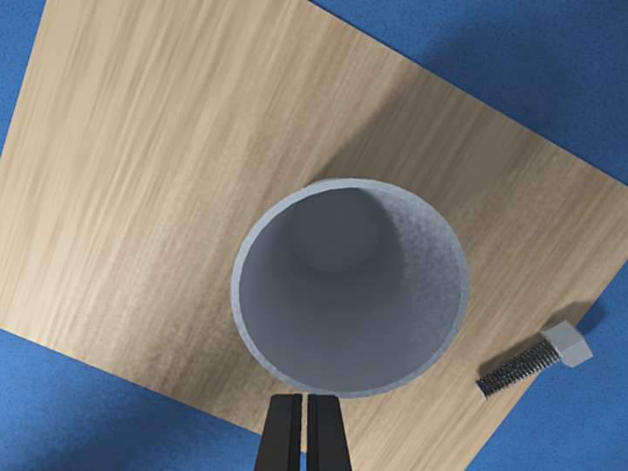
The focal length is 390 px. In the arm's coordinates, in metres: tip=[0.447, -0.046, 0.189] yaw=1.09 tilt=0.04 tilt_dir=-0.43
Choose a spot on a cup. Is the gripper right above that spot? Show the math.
Cup: at (350, 288)
Spot straight below the gripper: (308, 222)
Gap right in the image ≈ 0.025 m
Gap up in the image ≈ -0.032 m
Image right, in the arm's axes = (cos(yaw), sin(yaw)) = (cos(1.09), sin(1.09)) = (0.462, 0.887)
Image up, in the arm's axes = (-sin(yaw), cos(yaw)) = (-0.887, 0.462)
Move = gap right · image right + gap up · image up = 0.025 · (0.462, 0.887) + (-0.032) · (-0.887, 0.462) = (0.040, 0.007) m
Goal = tip + move = (0.447, -0.046) + (0.040, 0.007) = (0.487, -0.039) m
Length of the move = √(0.040² + 0.007²) = 0.041 m
Lined up (within 0.02 m)? 0.041 ≥ 0.02, so no
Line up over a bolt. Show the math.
Bolt: at (539, 357)
Spot straight below the gripper: (308, 222)
Gap right in the image ≈ 0.148 m
Gap up in the image ≈ -0.081 m
Image right, in the arm's axes = (cos(yaw), sin(yaw)) = (cos(1.09), sin(1.09)) = (0.462, 0.887)
Image up, in the arm's axes = (-sin(yaw), cos(yaw)) = (-0.887, 0.462)
Move = gap right · image right + gap up · image up = 0.148 · (0.462, 0.887) + (-0.081) · (-0.887, 0.462) = (0.140, 0.094) m
Goal = tip + move = (0.447, -0.046) + (0.140, 0.094) = (0.587, 0.048) m
Length of the move = √(0.140² + 0.094²) = 0.169 m
Lined up before moving (within 0.02 m)? 0.169 ≥ 0.02, so no
